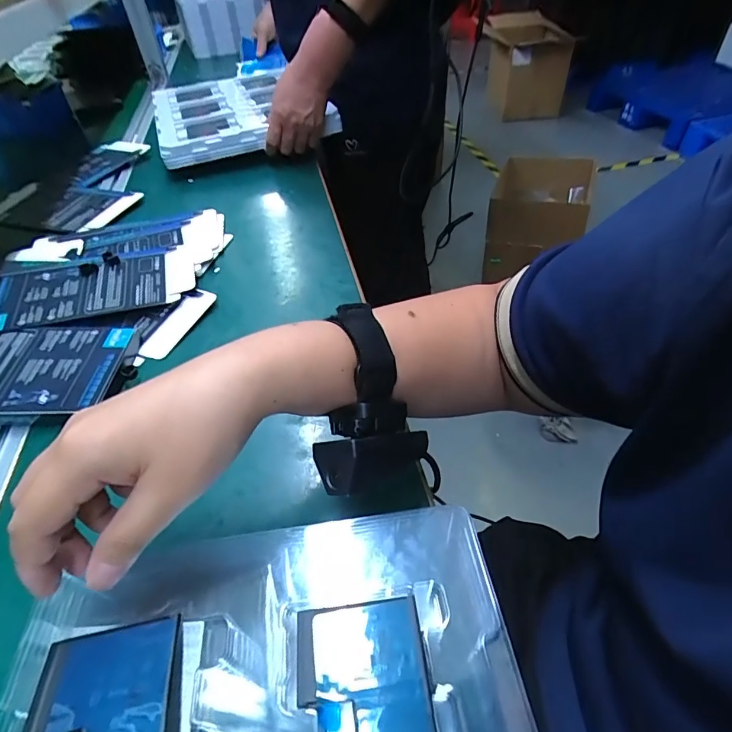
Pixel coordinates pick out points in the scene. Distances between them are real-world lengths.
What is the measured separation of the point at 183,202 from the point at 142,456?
0.621 meters

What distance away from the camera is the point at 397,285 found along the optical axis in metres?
1.219

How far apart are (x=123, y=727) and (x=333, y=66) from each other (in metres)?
0.696

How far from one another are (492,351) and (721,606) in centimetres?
17.7

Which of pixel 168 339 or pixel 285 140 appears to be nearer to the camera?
pixel 168 339

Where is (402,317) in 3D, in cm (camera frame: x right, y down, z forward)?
(2.2, -3.0, 26.9)

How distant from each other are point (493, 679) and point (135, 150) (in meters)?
0.869

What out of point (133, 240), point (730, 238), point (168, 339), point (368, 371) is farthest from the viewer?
point (133, 240)

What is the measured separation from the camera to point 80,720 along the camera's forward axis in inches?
7.20

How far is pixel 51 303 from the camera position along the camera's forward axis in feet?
1.403

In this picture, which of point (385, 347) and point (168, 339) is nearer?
point (385, 347)

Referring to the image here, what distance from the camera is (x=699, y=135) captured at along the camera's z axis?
2.177m

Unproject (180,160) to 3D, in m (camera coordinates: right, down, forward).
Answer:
(-0.280, -0.310, 0.658)

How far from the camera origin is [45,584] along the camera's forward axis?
19.8 centimetres

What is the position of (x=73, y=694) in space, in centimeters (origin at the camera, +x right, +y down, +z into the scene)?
(-12.7, 14.3, 19.0)

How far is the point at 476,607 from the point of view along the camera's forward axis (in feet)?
0.706

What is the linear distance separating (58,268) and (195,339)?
18.4 cm

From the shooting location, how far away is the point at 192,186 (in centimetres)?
69.3

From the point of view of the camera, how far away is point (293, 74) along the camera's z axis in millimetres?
590

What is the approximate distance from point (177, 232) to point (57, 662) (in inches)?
17.73

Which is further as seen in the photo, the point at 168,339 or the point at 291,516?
the point at 168,339

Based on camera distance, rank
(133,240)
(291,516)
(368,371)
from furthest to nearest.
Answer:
(133,240) → (291,516) → (368,371)

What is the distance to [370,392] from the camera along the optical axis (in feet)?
0.808
